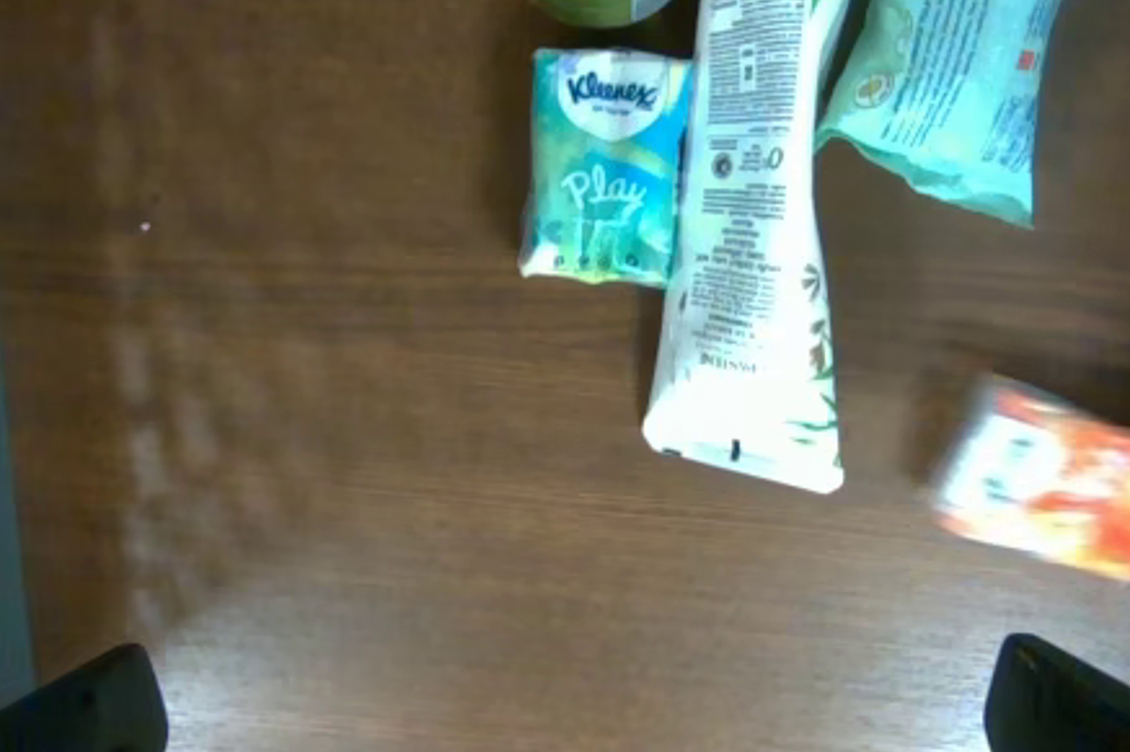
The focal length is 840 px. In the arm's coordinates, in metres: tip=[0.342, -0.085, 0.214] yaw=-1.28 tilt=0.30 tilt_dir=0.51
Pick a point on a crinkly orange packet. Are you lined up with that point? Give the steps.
Crinkly orange packet: pixel (1071, 489)
Spot straight below the gripper: (621, 386)
Offset right in the picture ≈ 0.156 m
Offset up in the picture ≈ -0.029 m
Picture right, in the arm's axes = (cos(yaw), sin(yaw)) = (cos(-1.28), sin(-1.28)) = (0.287, -0.958)
Picture up, in the arm's axes = (-sin(yaw), cos(yaw)) = (0.958, 0.287)
Move = offset right × picture right + offset up × picture up = 0.156 × (0.287, -0.958) + (-0.029) × (0.958, 0.287) = (0.017, -0.158) m
Target = tip + move = (0.342, -0.085) + (0.017, -0.158) = (0.359, -0.243) m
Distance to move = √(0.017² + (-0.158)²) = 0.159 m
Lined up (within 0.02 m)? 0.159 ≥ 0.02, so no
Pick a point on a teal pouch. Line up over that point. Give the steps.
Teal pouch: pixel (932, 107)
Spot straight below the gripper: (621, 386)
Offset right in the picture ≈ 0.096 m
Offset up in the picture ≈ 0.095 m
Picture right, in the arm's axes = (cos(yaw), sin(yaw)) = (cos(-1.28), sin(-1.28)) = (0.287, -0.958)
Picture up, in the arm's axes = (-sin(yaw), cos(yaw)) = (0.958, 0.287)
Move = offset right × picture right + offset up × picture up = 0.096 × (0.287, -0.958) + 0.095 × (0.958, 0.287) = (0.119, -0.065) m
Target = tip + move = (0.342, -0.085) + (0.119, -0.065) = (0.461, -0.150) m
Distance to move = √(0.119² + (-0.065)²) = 0.136 m
Lined up before moving (within 0.02 m)? 0.136 ≥ 0.02, so no
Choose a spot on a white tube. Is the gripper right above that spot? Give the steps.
White tube: pixel (743, 401)
Spot straight below the gripper: (621, 386)
Offset right in the picture ≈ 0.041 m
Offset up in the picture ≈ 0.001 m
Picture right, in the arm's axes = (cos(yaw), sin(yaw)) = (cos(-1.28), sin(-1.28)) = (0.287, -0.958)
Picture up, in the arm's axes = (-sin(yaw), cos(yaw)) = (0.958, 0.287)
Move = offset right × picture right + offset up × picture up = 0.041 × (0.287, -0.958) + 0.001 × (0.958, 0.287) = (0.013, -0.039) m
Target = tip + move = (0.342, -0.085) + (0.013, -0.039) = (0.355, -0.124) m
Distance to move = √(0.013² + (-0.039)²) = 0.041 m
Lined up (within 0.02 m)? 0.041 ≥ 0.02, so no
